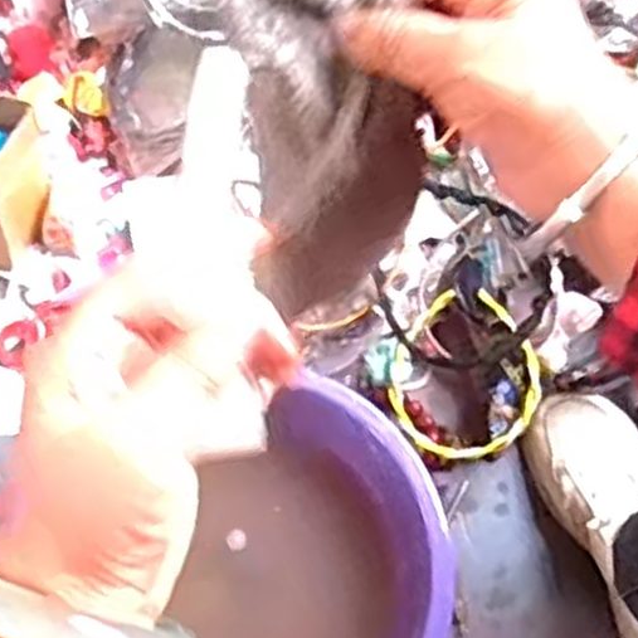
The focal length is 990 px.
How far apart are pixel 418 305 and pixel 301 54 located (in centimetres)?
49.9

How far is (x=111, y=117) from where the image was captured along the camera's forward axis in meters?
0.897

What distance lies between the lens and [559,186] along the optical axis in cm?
32.0

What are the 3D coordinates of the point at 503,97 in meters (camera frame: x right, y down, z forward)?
(0.059, -0.071, 0.313)

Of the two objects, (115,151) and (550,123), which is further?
(115,151)

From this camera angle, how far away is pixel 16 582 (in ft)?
0.921

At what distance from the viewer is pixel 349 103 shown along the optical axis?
35.1 centimetres

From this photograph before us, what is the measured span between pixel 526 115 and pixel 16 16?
0.723m

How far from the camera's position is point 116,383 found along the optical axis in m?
0.297

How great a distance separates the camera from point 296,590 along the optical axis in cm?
74.4

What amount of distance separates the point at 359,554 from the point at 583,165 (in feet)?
1.589

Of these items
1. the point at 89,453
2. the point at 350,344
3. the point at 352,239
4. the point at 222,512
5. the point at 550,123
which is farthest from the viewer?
the point at 350,344

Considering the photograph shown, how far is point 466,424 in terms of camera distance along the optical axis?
2.724ft

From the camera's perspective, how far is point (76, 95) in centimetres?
89.5

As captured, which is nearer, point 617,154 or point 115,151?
point 617,154

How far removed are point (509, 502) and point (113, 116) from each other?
1.591ft

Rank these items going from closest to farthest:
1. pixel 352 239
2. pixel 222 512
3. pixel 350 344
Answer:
pixel 352 239
pixel 222 512
pixel 350 344

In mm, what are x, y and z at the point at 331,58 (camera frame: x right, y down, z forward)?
(4, -93, 347)

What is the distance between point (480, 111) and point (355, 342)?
0.517 meters

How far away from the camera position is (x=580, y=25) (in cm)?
33.1

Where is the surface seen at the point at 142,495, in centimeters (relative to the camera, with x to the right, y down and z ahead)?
(-4.8, 4.8, 27.4)

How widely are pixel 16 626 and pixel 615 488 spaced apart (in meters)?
0.550

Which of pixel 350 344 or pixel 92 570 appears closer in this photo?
pixel 92 570
